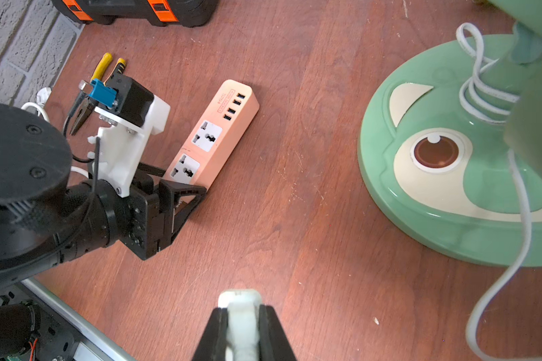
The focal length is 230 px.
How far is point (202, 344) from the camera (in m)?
0.074
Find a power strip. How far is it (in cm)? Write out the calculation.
Location: (227, 117)
Endpoints: (195, 125), (233, 149)
Apparent span = sqrt((233 - 195)^2 + (149 - 125)^2) = 45 px
True span ≈ 5.8 cm
Depth = focal length * true span / apparent span = 230 * 5.8 / 45 = 29.6 cm
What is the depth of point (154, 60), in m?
0.419
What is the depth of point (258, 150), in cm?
30.7
